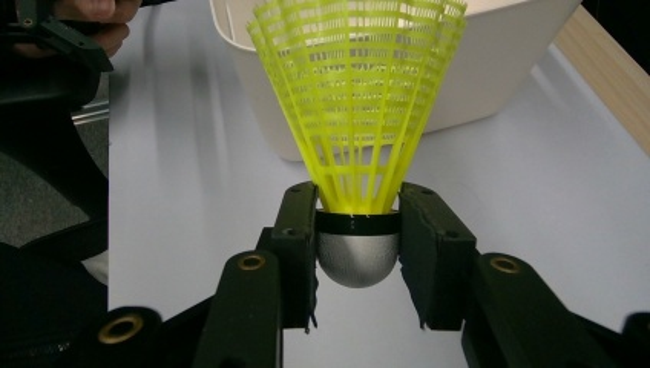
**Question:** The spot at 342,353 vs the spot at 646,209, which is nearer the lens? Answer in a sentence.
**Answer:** The spot at 342,353 is closer.

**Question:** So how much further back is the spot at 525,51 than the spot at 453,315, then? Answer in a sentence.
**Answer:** Depth difference is 172 mm.

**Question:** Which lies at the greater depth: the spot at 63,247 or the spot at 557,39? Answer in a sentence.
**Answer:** The spot at 63,247 sits farther back.

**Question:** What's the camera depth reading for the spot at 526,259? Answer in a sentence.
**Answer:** The camera is 277 mm from the spot at 526,259.

